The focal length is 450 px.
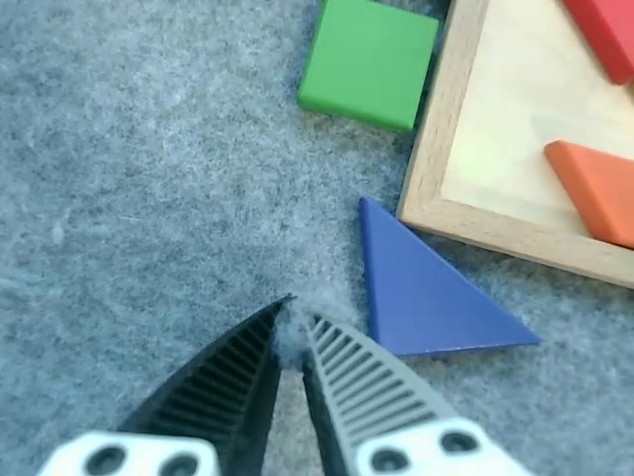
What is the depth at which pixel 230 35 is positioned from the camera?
140 mm

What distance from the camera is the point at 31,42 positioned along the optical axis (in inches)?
5.45

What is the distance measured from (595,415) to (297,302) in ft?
0.310

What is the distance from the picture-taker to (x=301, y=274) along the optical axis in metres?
0.135

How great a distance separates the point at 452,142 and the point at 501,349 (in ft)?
0.207

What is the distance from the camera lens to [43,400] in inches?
5.14

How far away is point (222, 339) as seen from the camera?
107 millimetres

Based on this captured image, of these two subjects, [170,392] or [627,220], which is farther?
[627,220]

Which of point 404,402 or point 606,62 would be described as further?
point 606,62

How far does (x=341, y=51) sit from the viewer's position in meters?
0.131

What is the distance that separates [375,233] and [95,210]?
8.4 centimetres

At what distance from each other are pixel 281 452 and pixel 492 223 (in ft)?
0.293

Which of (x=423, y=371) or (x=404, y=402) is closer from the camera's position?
(x=404, y=402)

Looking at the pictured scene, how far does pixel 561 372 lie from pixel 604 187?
5.5 cm

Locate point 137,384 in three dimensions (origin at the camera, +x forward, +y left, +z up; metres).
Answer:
(0.131, 0.053, -0.043)

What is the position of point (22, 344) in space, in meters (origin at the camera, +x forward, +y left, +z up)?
(0.132, 0.086, -0.031)

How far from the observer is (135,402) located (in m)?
0.131

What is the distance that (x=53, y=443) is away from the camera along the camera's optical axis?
0.425 ft

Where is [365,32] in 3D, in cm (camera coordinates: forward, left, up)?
(13.1, -1.4, 6.0)

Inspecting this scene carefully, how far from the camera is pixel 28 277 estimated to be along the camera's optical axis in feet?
0.437
